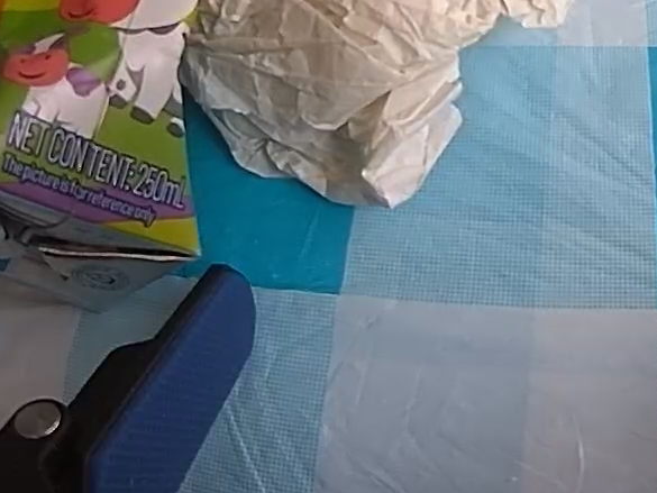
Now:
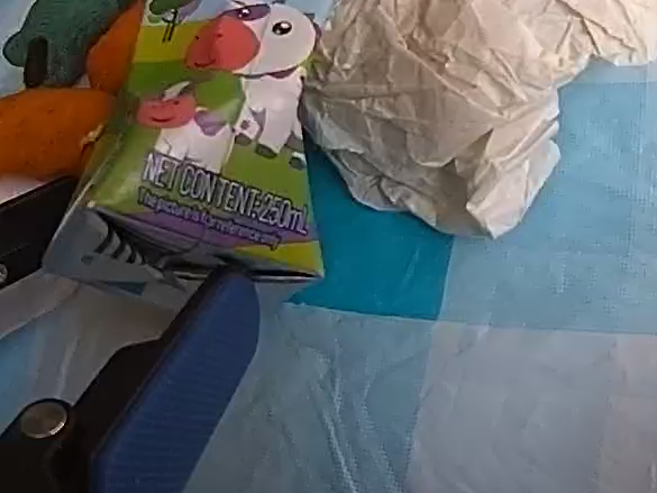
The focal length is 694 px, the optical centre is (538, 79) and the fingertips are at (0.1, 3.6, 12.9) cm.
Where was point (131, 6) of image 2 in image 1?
out of view
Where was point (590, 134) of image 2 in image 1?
[498, 97]
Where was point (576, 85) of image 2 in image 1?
[482, 47]
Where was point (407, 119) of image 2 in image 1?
[299, 76]
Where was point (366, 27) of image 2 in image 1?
out of view
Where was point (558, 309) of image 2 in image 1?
[471, 281]
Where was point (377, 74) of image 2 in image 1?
[269, 27]
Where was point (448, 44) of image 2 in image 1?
out of view
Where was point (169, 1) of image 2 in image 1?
out of view
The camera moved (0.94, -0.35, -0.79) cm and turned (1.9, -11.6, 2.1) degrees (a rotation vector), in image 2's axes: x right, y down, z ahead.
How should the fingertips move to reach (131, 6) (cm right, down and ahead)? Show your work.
In image 1: out of view, so can't triangulate
Estimated depth ~ 17.7 cm
Right of the camera ~ -11.9 cm
Down from the camera ~ -2.1 cm
Offset = (right, down, depth) - fingertips = (-11.9, -2.1, 17.7) - (0.1, 3.6, 12.9) = (-12.0, -5.7, 4.8) cm
Between the fingers? no
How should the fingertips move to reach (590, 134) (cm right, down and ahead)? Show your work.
In image 1: (498, 97)
Lens distortion: small
With the camera's turn undone = (498, 97) rotated by (-1.9, 11.6, -2.1) degrees = (640, 119)
Shift in x = 640 - 590 = 50 px
Pixels from centre = 640 - 538 = 102 px
Depth = (focal length * move right - pixels from centre * move ahead) / shift = (694 * 0.94 - 102 * (-0.79)) / 50 = (652.36 - (-80.58)) / 50 = 732.94 / 50 = 14.7 cm
Right of the camera = (x - centre x) * depth / focal length = (590 - 538) * 14.7 / 694 = 1.1 cm
Down from the camera = (y - centre y) * depth / focal length = (134 - 79) * 14.7 / 694 = 1.2 cm
Offset = (right, down, depth) - fingertips = (1.1, 1.2, 14.7) - (0.1, 3.6, 12.9) = (1.0, -2.4, 1.8) cm
Between the fingers? no
